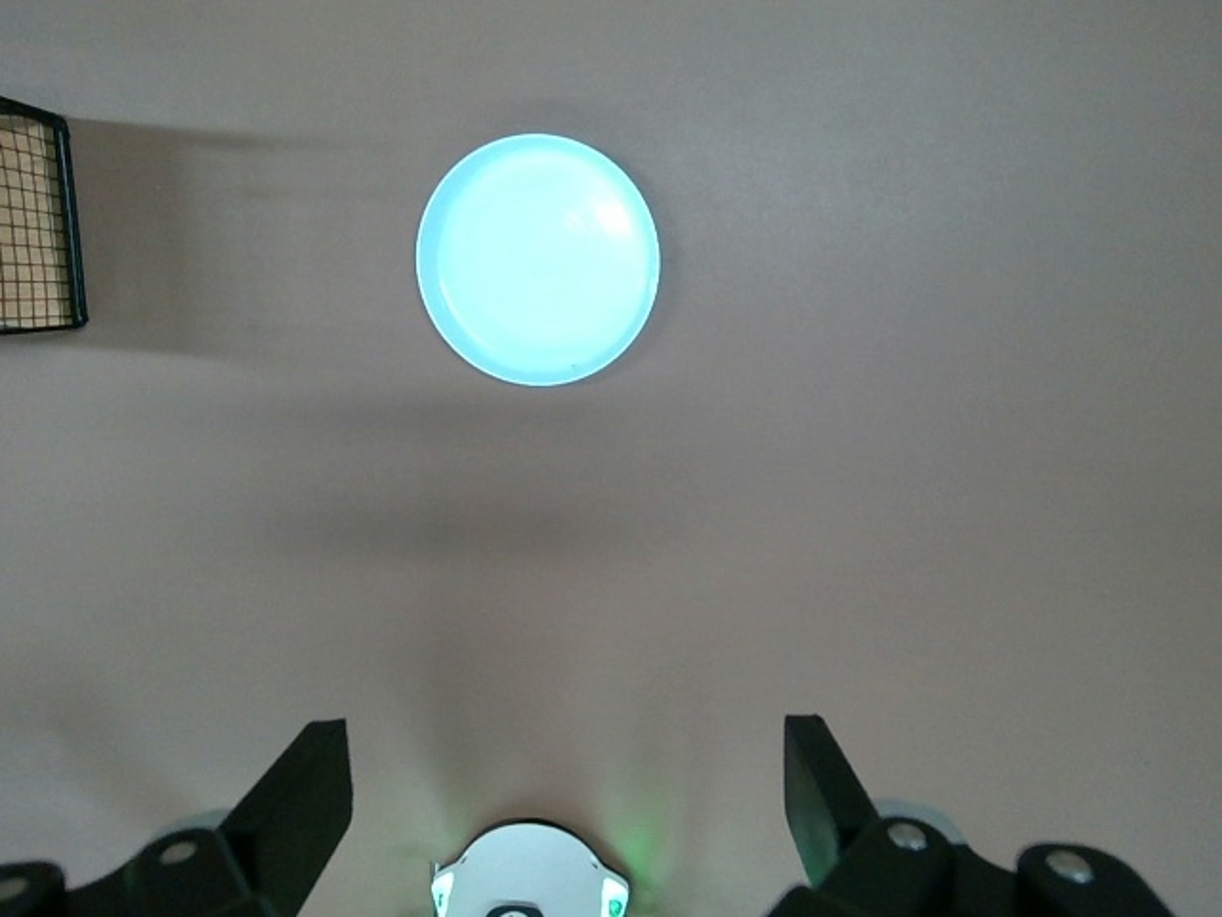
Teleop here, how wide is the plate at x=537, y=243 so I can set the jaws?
18.3 cm
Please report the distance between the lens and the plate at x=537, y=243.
56.3 cm
